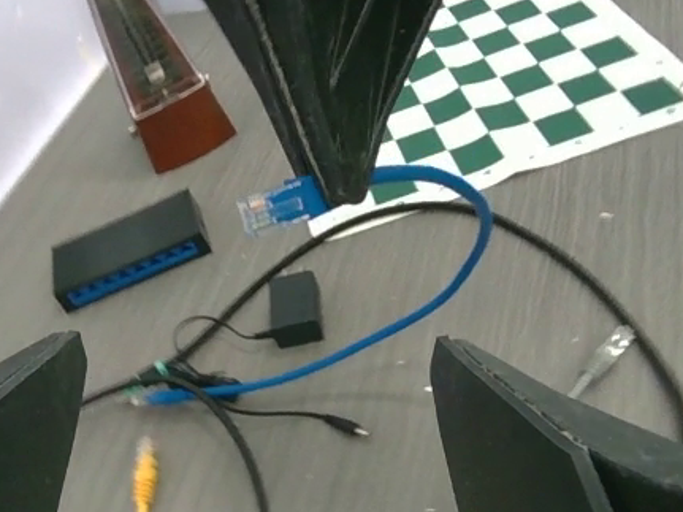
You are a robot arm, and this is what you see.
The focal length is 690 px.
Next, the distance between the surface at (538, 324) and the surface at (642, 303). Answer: about 6.6 cm
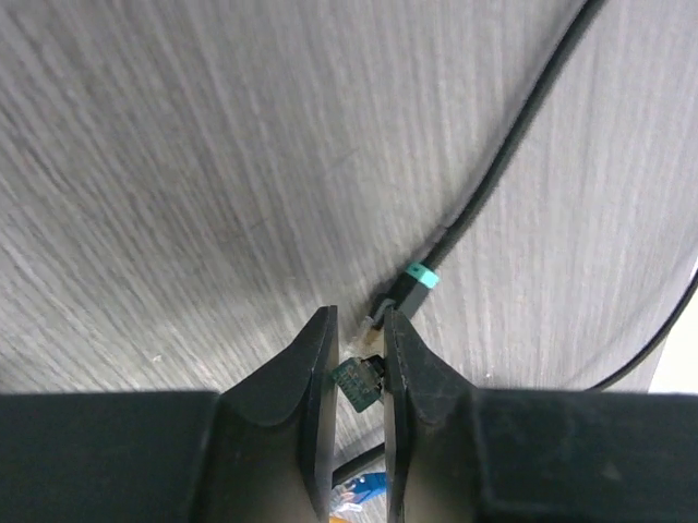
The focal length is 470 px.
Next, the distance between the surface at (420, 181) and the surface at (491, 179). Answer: about 3.2 cm
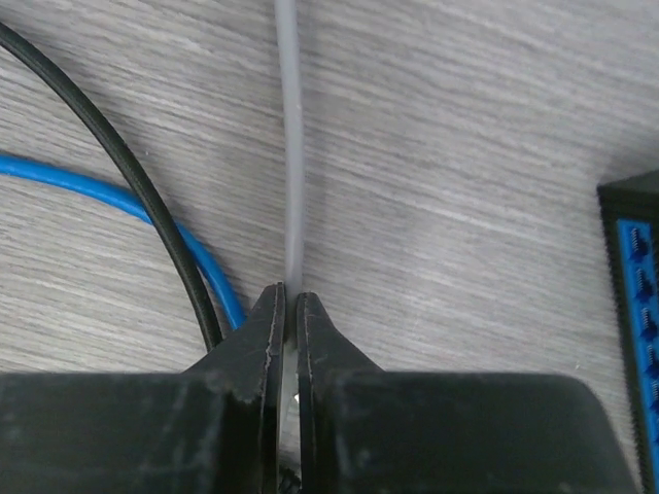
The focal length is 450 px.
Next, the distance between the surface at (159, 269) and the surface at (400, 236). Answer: about 8.6 cm
